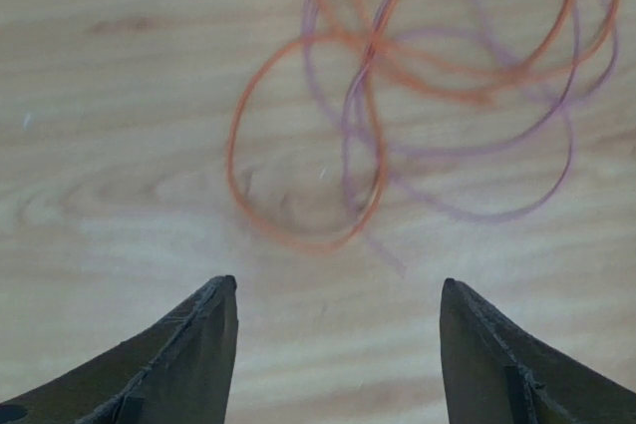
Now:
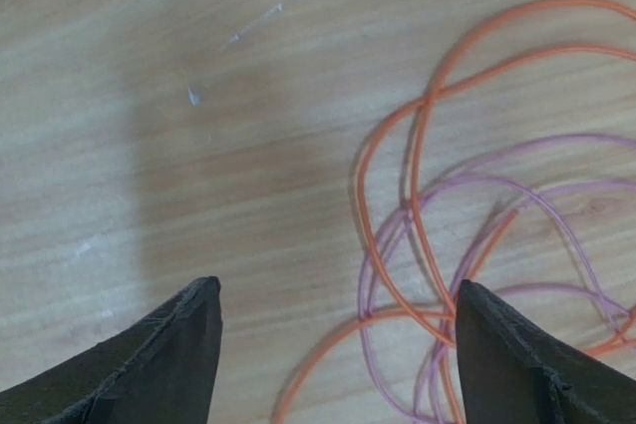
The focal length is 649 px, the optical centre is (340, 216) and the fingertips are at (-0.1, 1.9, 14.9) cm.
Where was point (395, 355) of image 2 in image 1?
[329, 72]
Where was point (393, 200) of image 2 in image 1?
out of view
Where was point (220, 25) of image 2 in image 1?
out of view
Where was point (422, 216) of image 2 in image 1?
out of view
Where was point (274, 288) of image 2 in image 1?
[237, 11]
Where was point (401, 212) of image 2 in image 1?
out of view
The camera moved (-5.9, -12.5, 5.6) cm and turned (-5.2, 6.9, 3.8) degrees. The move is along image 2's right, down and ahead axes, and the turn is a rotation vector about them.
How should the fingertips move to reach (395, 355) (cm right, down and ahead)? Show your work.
In image 1: (329, 72)
Lens distortion: small
With the camera's turn undone = (329, 72) rotated by (5.2, -6.9, -3.8) degrees = (237, 11)
Shift in y = 11 - 355 = -344 px
Pixels from centre = 11 - 216 = -205 px
Depth = (focal length * move down - pixels from centre * move ahead) / shift = (649 * (-12.5) - (-205) * 5.6) / (-344) = (-8112.5 - (-1148)) / (-344) = -6964.5 / (-344) = 20.2 cm
Right of the camera = (x - centre x) * depth / focal length = (395 - 340) * 20.2 / 649 = 1.7 cm
Down from the camera = (y - centre y) * depth / focal length = (355 - 216) * 20.2 / 649 = 4.3 cm
Offset = (right, down, depth) - fingertips = (1.7, 4.3, 20.2) - (-0.1, 1.9, 14.9) = (1.8, 2.4, 5.3) cm
Between the fingers? no
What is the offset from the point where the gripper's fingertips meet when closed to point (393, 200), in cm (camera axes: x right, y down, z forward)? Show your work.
In image 1: out of view, so can't triangulate
Estimated depth ≈ 19.0 cm
Right of the camera = (x - centre x) * depth / focal length = (393 - 340) * 19.0 / 649 = 1.6 cm
Down from the camera = (y - centre y) * depth / focal length = (200 - 216) * 19.0 / 649 = -0.5 cm
Offset = (right, down, depth) - fingertips = (1.6, -0.5, 19.0) - (-0.1, 1.9, 14.9) = (1.7, -2.4, 4.1) cm
Between the fingers? no
